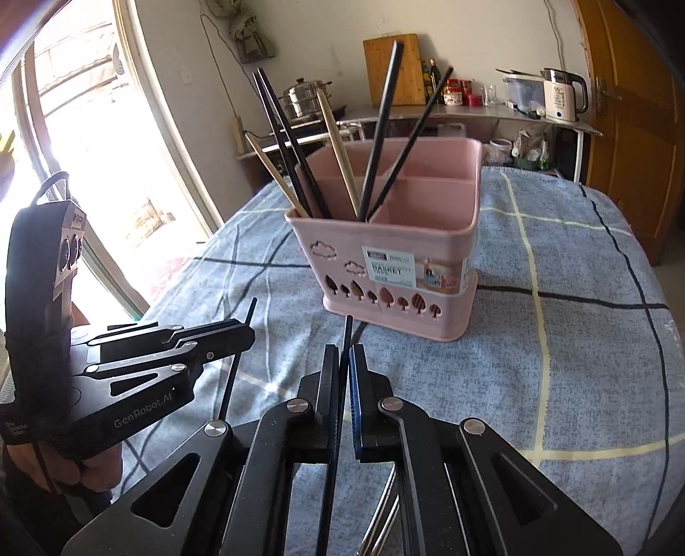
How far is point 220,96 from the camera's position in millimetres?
1057

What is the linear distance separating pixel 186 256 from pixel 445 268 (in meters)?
2.434

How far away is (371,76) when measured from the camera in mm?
1098

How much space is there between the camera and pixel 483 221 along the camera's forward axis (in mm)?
306

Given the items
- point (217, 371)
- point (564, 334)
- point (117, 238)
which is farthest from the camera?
point (117, 238)

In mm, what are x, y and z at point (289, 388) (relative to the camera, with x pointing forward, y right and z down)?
(213, -44, 88)

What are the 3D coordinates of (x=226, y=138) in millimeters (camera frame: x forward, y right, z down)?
(1191, -629, -824)

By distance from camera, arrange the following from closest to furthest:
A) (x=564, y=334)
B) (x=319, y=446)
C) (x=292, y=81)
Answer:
(x=319, y=446) < (x=564, y=334) < (x=292, y=81)

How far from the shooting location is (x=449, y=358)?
19.4cm

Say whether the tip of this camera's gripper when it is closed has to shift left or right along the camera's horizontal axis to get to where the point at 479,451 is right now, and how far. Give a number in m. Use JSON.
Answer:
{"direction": "right", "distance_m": 0.036}

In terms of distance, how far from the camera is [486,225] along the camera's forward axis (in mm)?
298

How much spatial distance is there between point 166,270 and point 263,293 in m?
2.331

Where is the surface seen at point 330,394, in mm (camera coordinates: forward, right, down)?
(86, -3, 37)

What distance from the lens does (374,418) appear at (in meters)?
0.074

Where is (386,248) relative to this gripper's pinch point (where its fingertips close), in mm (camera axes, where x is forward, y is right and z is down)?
(44, 30, -62)

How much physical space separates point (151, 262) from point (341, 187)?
3008mm

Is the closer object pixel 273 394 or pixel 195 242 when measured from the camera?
pixel 273 394

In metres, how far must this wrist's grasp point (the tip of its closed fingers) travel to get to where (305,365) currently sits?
0.107

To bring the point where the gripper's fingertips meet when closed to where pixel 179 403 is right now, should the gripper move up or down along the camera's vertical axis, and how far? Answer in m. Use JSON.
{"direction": "down", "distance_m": 0.017}

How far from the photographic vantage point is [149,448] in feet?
0.601

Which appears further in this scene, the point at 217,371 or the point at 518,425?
the point at 217,371

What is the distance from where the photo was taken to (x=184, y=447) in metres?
0.054

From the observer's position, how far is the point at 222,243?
0.443 meters

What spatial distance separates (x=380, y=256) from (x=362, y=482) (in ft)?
0.526

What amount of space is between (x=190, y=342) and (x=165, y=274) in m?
2.411

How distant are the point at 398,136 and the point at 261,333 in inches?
53.25

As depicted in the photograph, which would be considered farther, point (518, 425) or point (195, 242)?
point (195, 242)
